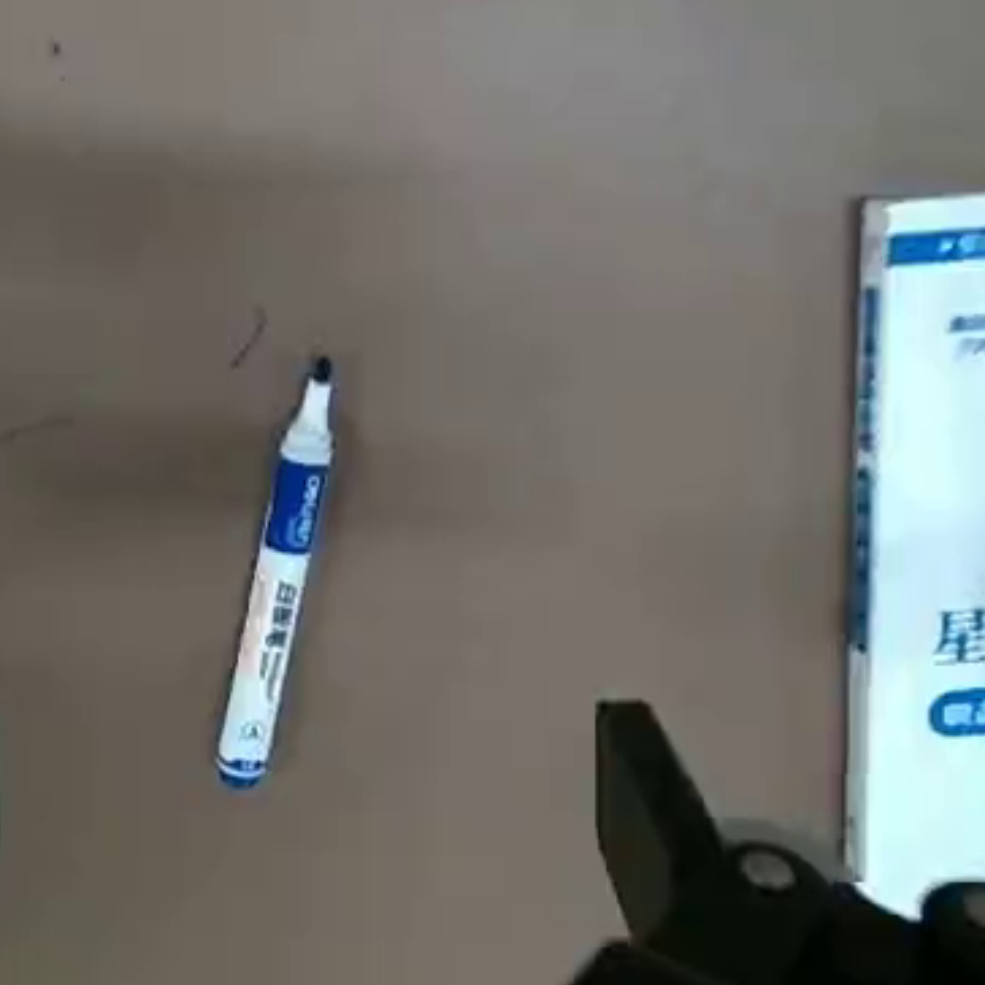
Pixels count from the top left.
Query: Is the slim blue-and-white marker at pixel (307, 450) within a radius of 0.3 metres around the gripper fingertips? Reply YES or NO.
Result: YES
